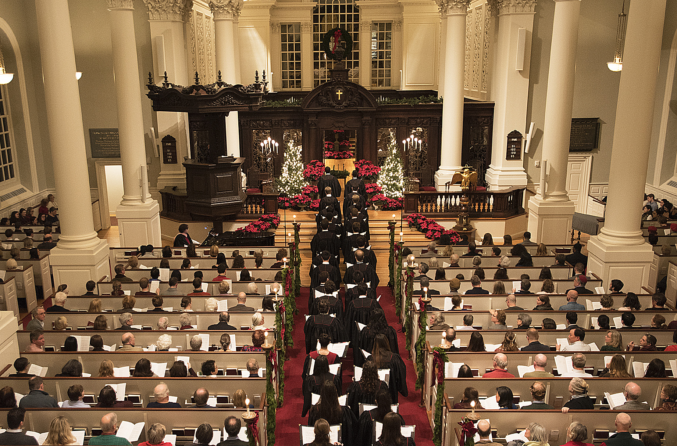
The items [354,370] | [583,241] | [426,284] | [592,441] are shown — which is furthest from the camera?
[583,241]

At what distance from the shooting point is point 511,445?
24.0 feet

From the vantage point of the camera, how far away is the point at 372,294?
11891mm

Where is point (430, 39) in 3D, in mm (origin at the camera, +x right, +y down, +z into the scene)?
(4249, -8474, 29868)

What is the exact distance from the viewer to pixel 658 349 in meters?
9.84

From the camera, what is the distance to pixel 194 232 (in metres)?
20.3

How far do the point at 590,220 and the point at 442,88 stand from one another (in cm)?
964

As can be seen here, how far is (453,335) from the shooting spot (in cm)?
993

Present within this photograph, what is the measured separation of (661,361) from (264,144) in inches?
699

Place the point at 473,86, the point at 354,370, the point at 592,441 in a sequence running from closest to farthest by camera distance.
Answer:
the point at 592,441 → the point at 354,370 → the point at 473,86

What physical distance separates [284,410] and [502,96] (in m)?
15.8

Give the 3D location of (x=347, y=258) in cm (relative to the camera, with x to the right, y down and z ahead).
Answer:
(22, 91, 1591)

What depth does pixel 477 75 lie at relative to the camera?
25366 mm

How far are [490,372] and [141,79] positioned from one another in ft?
58.4

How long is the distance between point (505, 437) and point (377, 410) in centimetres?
168

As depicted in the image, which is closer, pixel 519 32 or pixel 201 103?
pixel 201 103

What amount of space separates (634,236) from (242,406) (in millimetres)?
9712

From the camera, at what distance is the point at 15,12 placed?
873 inches

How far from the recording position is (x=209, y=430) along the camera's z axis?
697cm

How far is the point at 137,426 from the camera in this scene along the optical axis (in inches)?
299

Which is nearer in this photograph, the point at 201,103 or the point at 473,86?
the point at 201,103

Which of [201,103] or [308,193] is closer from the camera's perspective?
[201,103]

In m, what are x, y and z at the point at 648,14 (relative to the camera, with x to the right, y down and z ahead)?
(5.90, -3.95, 12.53)
